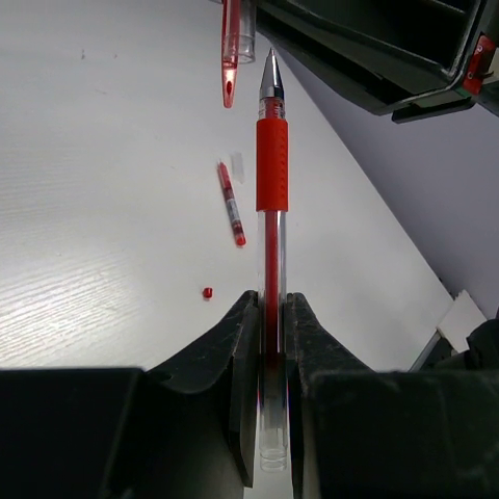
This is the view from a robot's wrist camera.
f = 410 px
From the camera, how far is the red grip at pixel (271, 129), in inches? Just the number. 5.0
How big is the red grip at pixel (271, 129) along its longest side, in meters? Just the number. 0.029
